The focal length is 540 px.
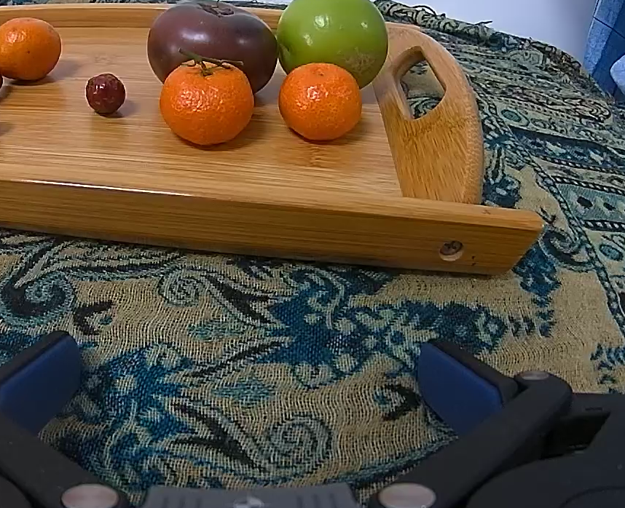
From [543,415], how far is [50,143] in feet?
0.726

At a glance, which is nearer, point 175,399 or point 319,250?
point 175,399

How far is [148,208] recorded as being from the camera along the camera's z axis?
17.0 cm

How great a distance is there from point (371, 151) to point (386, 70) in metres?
0.095

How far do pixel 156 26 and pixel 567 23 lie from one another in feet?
2.053

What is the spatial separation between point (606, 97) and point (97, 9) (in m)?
0.424

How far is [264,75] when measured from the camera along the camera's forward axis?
0.829ft

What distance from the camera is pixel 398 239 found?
0.582 feet

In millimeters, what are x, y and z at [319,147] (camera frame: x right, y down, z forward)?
(3, -47, 238)

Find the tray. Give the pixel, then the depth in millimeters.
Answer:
(127, 200), 168 millimeters

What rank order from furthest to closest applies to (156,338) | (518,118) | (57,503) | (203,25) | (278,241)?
(518,118)
(203,25)
(278,241)
(156,338)
(57,503)

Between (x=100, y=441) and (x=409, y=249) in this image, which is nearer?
(x=100, y=441)

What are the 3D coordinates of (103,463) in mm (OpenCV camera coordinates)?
(-52, 55, 125)

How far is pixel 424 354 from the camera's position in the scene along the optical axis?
0.447 feet

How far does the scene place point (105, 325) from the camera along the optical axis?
6.17 inches

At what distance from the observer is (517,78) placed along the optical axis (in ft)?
1.341

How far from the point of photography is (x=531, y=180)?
0.826 ft

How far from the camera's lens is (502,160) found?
267 millimetres
